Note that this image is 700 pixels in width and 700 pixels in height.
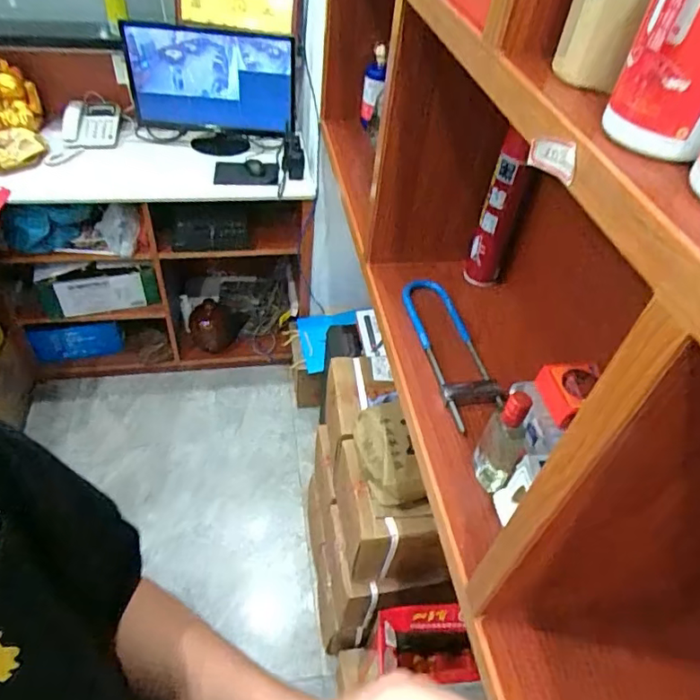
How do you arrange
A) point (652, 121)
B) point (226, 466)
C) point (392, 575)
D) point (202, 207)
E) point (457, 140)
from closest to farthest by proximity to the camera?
point (652, 121) → point (457, 140) → point (392, 575) → point (202, 207) → point (226, 466)

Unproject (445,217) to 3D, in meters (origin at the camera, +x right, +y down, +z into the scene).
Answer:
(0.180, -0.249, 1.017)

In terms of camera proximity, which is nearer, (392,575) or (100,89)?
(392,575)

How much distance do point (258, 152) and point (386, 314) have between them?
1094 mm

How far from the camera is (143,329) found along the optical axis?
2.048 m

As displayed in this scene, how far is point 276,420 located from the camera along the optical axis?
2.061 meters

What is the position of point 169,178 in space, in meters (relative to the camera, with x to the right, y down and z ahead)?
(-0.586, -0.557, 1.753)

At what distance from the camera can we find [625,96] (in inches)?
13.72

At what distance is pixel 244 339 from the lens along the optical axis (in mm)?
2250

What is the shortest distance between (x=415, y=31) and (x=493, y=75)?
33.7cm

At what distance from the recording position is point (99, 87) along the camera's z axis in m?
1.787

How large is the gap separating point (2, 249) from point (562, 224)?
160.3 centimetres

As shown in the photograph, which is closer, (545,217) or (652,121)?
(652,121)

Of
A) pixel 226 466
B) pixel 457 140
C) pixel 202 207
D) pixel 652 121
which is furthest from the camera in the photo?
pixel 226 466

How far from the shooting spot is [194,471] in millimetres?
1894

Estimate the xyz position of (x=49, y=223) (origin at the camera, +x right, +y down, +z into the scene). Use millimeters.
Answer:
(-904, -382, 1628)

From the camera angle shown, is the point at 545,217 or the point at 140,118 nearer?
the point at 545,217

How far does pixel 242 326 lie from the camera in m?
2.277

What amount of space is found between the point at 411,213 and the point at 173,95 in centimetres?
106.3

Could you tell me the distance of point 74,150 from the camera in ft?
5.624

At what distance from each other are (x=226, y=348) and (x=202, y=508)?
0.659m

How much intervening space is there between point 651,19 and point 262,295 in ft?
6.890

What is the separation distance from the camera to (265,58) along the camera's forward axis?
1.605 m
